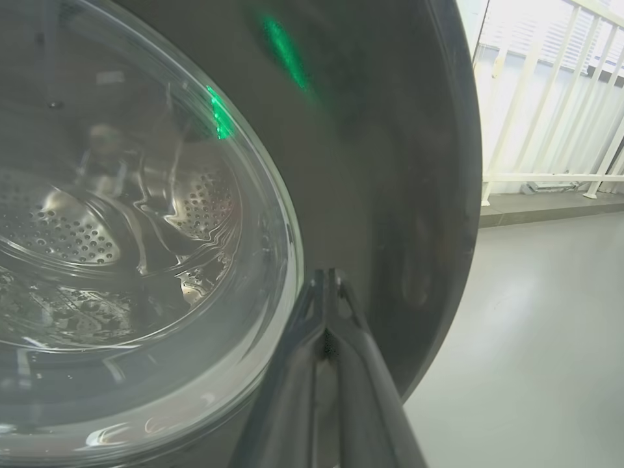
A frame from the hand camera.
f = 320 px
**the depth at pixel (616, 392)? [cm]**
71.3 cm.

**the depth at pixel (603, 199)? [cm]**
193.8 cm.

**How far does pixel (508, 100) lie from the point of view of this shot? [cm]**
144.8 cm.

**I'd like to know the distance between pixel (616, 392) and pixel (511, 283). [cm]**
45.3 cm.

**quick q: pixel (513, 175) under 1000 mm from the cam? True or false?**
False.

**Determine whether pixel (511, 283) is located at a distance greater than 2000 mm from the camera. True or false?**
False.

